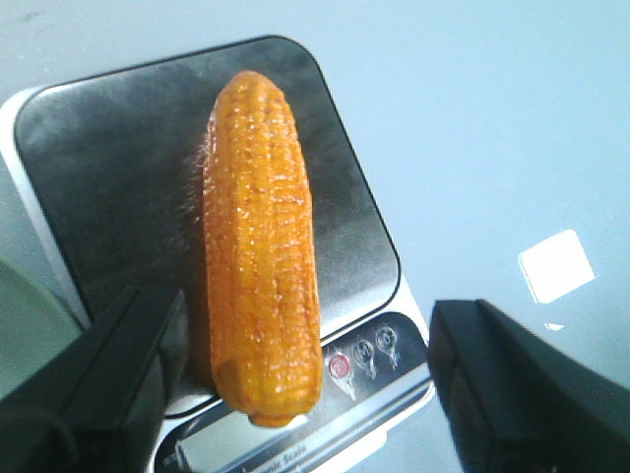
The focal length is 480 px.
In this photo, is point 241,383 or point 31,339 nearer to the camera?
point 241,383

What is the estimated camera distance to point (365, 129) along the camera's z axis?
0.951 feet

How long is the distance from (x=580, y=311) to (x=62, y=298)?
0.310 metres

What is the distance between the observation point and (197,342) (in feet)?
0.649

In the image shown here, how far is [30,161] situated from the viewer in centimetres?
18.5

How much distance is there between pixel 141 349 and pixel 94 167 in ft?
0.423

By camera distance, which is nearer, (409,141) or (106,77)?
(106,77)

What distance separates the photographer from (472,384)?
84 millimetres

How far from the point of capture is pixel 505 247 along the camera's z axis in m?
0.313

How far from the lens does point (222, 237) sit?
174 mm

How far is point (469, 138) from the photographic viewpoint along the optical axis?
1.044 feet

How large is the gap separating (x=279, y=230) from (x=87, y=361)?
99 mm

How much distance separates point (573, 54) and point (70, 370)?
0.402 m

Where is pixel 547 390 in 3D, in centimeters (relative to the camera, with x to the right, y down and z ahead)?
(3.7, 2.8, 7.7)

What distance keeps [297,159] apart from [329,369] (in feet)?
0.344

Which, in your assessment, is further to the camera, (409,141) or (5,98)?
(409,141)

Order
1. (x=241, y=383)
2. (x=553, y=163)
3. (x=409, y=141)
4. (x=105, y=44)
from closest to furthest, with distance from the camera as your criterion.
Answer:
(x=241, y=383) < (x=105, y=44) < (x=409, y=141) < (x=553, y=163)

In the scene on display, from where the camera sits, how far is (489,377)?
0.276 feet

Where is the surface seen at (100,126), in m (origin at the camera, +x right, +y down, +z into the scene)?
(-0.087, -0.036, 0.197)

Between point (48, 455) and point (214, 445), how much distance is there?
0.155 m

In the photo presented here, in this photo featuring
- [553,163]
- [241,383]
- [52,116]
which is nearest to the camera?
[241,383]

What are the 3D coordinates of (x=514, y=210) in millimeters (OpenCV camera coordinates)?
(132, -3, 322)

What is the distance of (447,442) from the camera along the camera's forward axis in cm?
27.3
